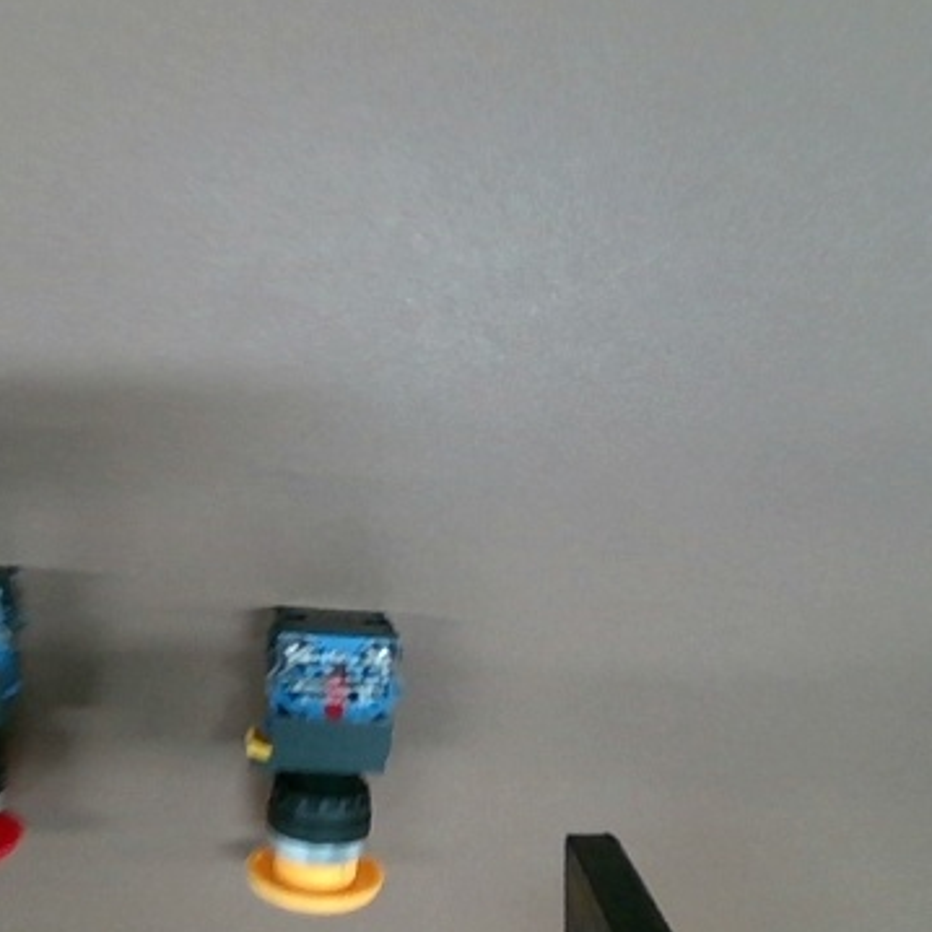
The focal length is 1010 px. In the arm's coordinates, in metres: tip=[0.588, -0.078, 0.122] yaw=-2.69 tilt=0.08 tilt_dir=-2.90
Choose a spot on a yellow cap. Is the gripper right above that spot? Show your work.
Yellow cap: pixel (292, 886)
Going straight down, the gripper lands at: (259, 649)
Gap right in the picture ~ 0.008 m
Gap up in the picture ~ -0.066 m
Picture right, in the arm's axes = (cos(yaw), sin(yaw)) = (cos(-2.69), sin(-2.69)) = (-0.900, -0.436)
Picture up, in the arm's axes = (-sin(yaw), cos(yaw)) = (0.436, -0.900)
Move = gap right * picture right + gap up * picture up = 0.008 * (-0.900, -0.436) + (-0.066) * (0.436, -0.900) = (-0.036, 0.056) m
Goal = tip + move = (0.588, -0.078) + (-0.036, 0.056) = (0.552, -0.022) m
Length of the move = sqrt((-0.036)**2 + 0.056**2) = 0.067 m
Lined up (within 0.02 m)? 0.067 >= 0.02, so no
